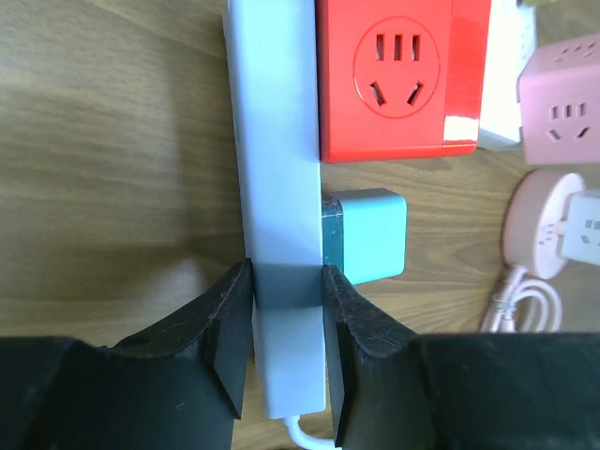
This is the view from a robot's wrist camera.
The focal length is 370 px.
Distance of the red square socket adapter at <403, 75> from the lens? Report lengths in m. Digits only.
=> 0.115
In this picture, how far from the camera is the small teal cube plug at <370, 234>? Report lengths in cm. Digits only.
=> 16.0
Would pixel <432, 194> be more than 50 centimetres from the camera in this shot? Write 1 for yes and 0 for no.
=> 0
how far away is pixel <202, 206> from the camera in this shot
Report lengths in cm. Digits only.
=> 15.8
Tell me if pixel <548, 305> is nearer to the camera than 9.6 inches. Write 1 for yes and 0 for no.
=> 0
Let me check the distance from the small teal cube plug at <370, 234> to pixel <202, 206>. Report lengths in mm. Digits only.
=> 74
